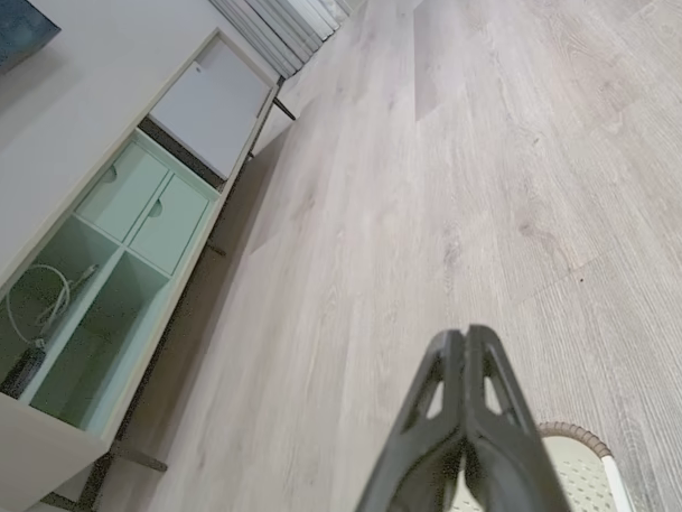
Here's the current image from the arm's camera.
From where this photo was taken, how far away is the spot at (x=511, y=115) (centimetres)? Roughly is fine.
124 centimetres.

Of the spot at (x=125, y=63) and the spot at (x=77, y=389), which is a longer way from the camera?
The spot at (x=125, y=63).

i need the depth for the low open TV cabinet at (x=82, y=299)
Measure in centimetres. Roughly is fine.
153 centimetres.

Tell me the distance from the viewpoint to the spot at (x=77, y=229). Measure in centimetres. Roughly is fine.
163 centimetres.

